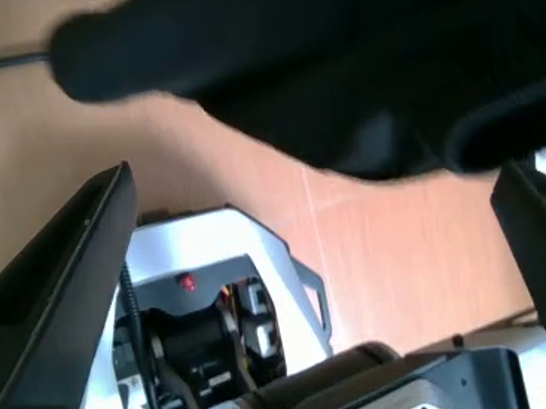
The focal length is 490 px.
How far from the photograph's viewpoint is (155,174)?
1174 mm

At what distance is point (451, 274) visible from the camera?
1592 millimetres

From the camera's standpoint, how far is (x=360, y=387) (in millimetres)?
422

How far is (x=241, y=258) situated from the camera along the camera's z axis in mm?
1004

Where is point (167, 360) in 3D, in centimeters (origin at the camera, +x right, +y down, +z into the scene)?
(-21.0, 30.9, 97.4)

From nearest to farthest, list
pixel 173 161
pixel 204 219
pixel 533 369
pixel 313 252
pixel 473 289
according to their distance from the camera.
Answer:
pixel 533 369
pixel 204 219
pixel 173 161
pixel 313 252
pixel 473 289

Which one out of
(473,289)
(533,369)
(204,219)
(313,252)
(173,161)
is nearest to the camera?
(533,369)

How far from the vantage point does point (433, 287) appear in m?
1.558

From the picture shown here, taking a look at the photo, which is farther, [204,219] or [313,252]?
[313,252]

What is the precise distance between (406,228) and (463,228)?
240 millimetres

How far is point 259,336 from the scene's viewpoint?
3.607 feet

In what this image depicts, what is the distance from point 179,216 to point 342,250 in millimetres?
605

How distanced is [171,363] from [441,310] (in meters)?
0.956

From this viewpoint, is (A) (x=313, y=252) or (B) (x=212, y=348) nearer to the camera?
(B) (x=212, y=348)

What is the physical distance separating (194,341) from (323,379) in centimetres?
57.3

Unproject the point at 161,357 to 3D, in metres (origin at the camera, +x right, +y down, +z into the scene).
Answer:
(-0.222, 0.303, 0.973)

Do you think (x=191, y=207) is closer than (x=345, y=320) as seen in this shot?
Yes

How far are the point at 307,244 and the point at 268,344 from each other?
0.351 metres

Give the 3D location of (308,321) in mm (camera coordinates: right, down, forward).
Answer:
(77, 257, 1075)

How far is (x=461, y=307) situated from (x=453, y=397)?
4.215 feet

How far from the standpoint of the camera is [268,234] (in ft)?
3.383

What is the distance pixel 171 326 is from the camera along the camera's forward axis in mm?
996

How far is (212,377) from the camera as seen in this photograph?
37.61 inches
